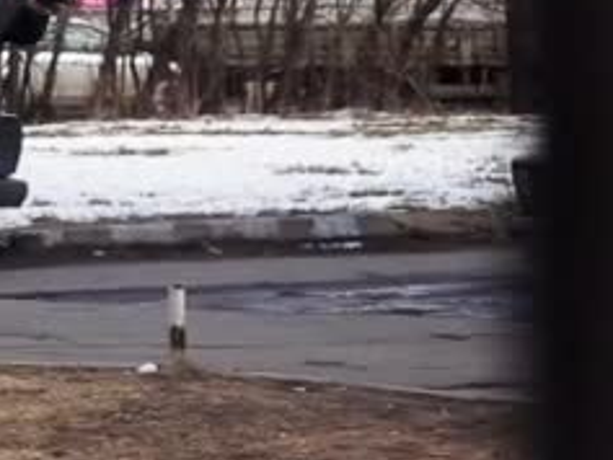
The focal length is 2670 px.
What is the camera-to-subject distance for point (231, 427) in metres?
9.30

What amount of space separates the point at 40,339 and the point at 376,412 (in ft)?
12.0

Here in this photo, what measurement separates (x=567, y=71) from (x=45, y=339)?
11.5 metres

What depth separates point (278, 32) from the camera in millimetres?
29809

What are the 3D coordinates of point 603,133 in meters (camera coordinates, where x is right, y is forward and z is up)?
(0.19, 1.76, 0.06)

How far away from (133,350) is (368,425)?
3.31m

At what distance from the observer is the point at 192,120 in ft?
92.9

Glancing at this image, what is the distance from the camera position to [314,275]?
1648 cm

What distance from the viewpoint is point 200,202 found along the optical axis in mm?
19348

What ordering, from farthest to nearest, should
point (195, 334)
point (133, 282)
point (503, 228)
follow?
point (133, 282)
point (195, 334)
point (503, 228)

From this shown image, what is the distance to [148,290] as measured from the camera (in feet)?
51.3

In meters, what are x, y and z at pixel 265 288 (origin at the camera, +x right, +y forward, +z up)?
(-0.24, 15.73, -0.34)

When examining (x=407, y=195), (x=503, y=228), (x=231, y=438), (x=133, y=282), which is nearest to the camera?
(x=503, y=228)

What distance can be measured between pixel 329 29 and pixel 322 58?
13.4 inches

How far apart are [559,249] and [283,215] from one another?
17.1 meters

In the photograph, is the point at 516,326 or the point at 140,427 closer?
the point at 516,326

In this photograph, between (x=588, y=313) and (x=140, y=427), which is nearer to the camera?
(x=588, y=313)

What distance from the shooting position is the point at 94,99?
2908 cm

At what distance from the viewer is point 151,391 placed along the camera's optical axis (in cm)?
1020

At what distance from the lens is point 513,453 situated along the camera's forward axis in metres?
1.90

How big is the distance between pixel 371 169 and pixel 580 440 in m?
19.7

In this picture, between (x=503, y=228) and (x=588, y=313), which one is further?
(x=503, y=228)

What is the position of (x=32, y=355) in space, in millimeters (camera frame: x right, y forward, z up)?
(-1267, 12319, -581)
